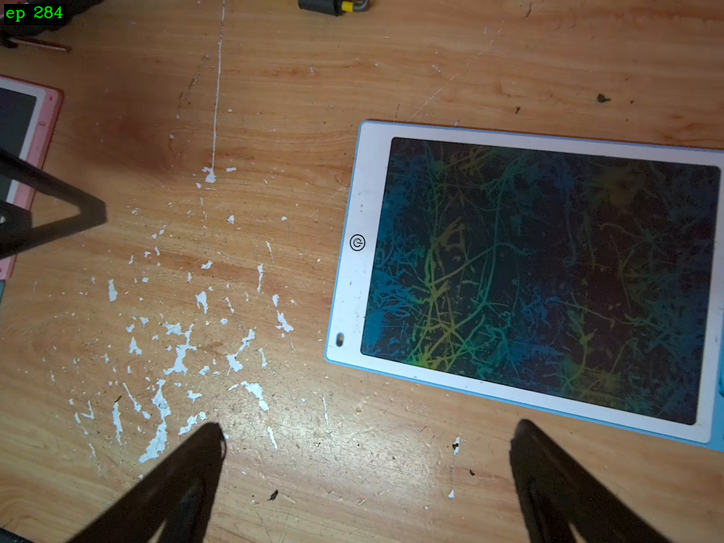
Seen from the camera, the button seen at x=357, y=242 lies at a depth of 249 millimeters.
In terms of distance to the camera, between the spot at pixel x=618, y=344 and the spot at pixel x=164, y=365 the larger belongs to the spot at pixel x=164, y=365.
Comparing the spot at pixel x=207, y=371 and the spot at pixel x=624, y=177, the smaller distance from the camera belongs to the spot at pixel x=624, y=177.
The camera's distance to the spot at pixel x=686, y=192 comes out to 207 millimeters.
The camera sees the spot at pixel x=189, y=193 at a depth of 287 millimeters.
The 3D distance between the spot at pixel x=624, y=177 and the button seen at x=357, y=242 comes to 202 millimeters.
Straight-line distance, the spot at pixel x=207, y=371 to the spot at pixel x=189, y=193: 153 millimeters.
